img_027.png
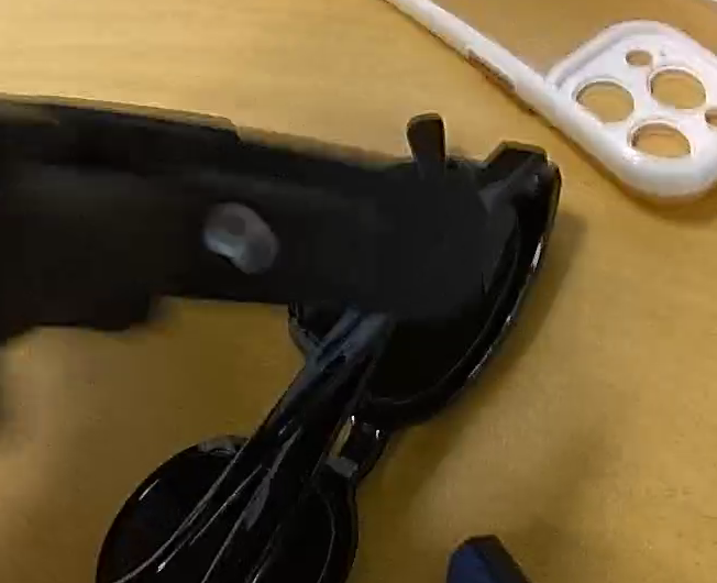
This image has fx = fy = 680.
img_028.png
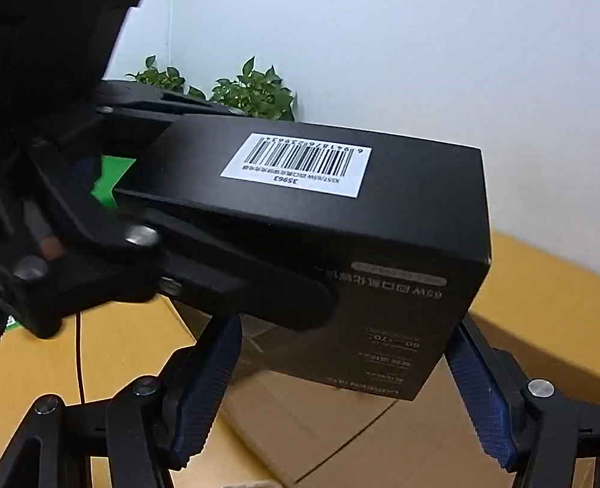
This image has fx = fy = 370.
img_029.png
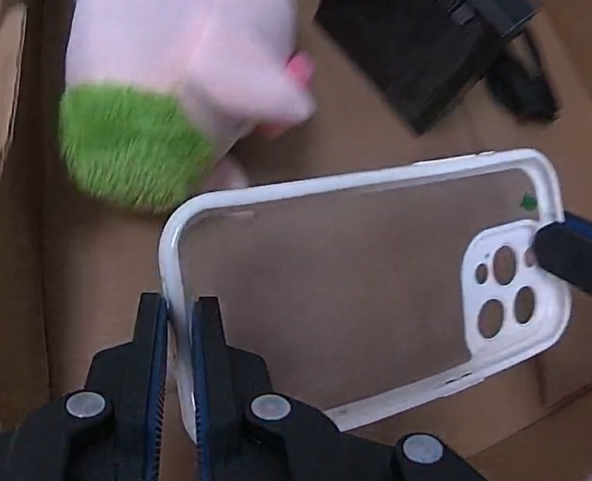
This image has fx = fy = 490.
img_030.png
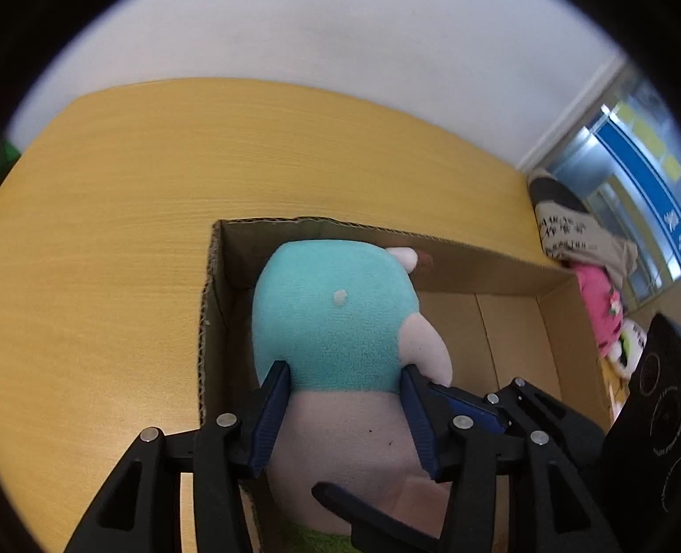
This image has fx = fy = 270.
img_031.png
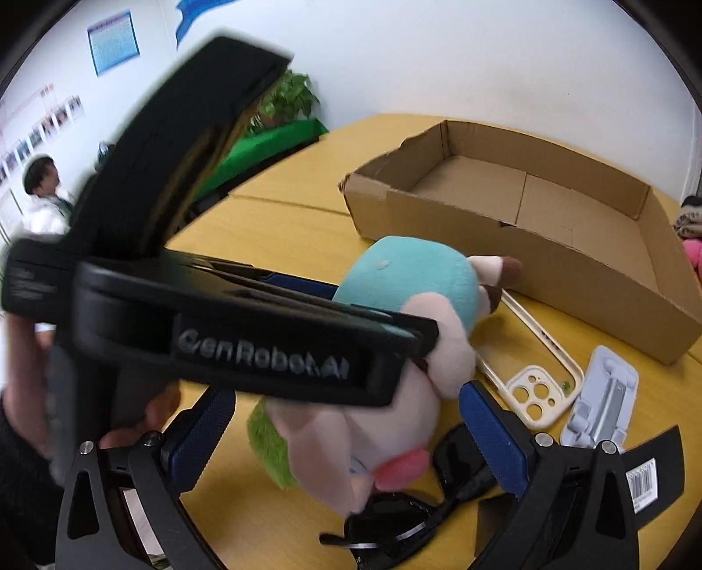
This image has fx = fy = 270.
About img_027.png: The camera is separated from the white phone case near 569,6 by 15 centimetres.
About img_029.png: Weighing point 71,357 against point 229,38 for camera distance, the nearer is point 229,38.
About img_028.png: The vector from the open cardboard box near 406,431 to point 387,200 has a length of 41 centimetres.
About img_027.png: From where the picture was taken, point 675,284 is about 12 centimetres away.
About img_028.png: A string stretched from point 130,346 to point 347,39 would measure 108 centimetres.
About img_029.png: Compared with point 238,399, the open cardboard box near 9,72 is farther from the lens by 5 centimetres.
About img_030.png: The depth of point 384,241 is 17 centimetres.
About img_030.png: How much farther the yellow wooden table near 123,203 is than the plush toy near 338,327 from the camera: 9 centimetres.
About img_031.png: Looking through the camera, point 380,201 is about 27 centimetres away.
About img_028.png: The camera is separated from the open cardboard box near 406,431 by 40 centimetres.
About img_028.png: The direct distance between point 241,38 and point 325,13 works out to 54 centimetres.
